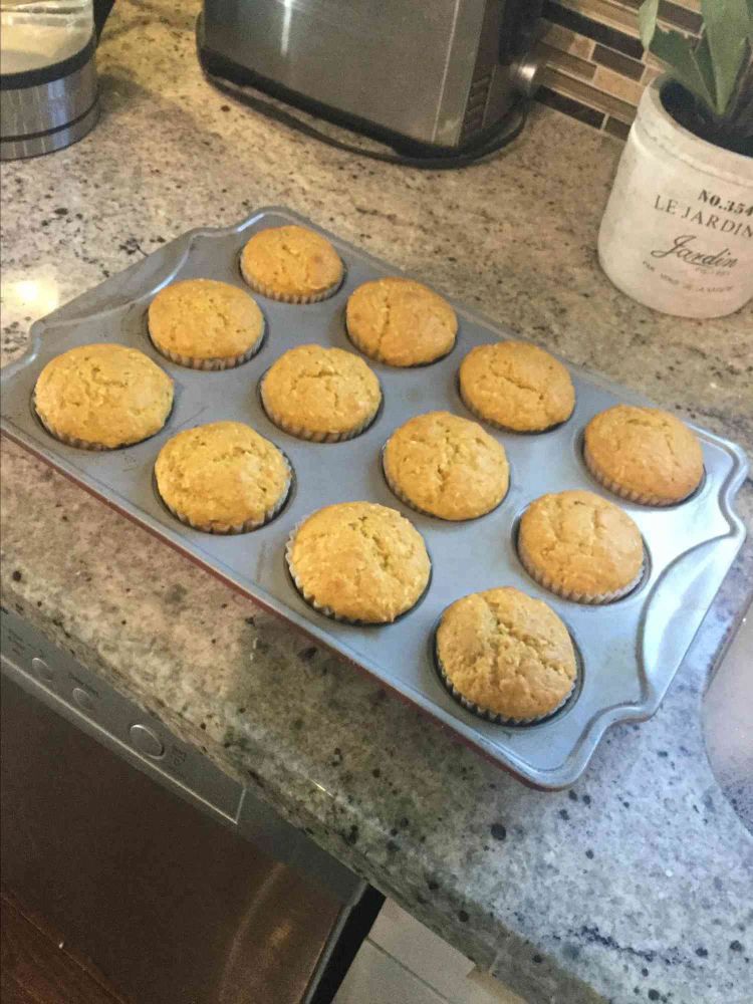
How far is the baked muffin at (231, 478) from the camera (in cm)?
65.5
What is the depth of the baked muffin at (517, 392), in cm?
75.7
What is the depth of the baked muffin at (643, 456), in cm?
72.2
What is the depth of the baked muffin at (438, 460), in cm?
69.4
